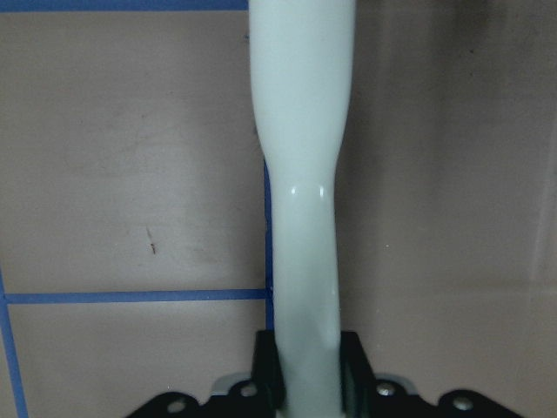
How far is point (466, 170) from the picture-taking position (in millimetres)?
341

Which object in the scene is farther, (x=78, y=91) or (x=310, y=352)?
(x=78, y=91)

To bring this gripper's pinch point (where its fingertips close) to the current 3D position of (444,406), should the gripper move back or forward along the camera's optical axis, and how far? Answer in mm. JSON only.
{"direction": "back", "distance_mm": 54}

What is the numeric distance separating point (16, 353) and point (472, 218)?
428 millimetres

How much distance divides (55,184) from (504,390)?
1.489 ft

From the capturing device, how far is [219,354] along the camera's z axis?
37.5 centimetres

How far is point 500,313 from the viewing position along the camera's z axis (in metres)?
0.372

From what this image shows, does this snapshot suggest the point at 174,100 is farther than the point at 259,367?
Yes

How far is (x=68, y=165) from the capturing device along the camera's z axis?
0.331 meters

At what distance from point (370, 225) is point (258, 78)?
223mm

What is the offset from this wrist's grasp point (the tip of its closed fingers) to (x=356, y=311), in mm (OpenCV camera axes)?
(57, 34, 209)

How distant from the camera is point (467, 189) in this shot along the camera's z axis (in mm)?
345

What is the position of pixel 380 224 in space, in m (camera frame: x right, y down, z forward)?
(0.087, 0.012, 0.350)

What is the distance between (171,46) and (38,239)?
198 mm

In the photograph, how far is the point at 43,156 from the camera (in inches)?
12.95

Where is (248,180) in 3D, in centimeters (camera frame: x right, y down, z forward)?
(-2.7, -2.5, 33.8)

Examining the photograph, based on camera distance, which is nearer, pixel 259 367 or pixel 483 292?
pixel 259 367

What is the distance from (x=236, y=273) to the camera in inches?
14.06

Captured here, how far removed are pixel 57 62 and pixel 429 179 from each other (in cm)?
31.4

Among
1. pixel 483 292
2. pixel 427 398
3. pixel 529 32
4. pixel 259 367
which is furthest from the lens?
pixel 427 398

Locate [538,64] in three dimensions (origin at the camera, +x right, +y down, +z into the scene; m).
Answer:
(0.207, -0.117, 0.323)

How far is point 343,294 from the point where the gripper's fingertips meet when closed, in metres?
0.210

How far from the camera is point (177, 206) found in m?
0.342

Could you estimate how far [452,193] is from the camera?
34.6cm

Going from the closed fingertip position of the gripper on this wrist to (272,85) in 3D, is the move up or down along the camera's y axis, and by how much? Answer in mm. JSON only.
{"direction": "up", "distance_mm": 104}

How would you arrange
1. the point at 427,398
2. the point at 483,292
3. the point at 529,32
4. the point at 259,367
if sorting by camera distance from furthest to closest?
1. the point at 427,398
2. the point at 483,292
3. the point at 529,32
4. the point at 259,367

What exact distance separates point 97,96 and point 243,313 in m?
0.219
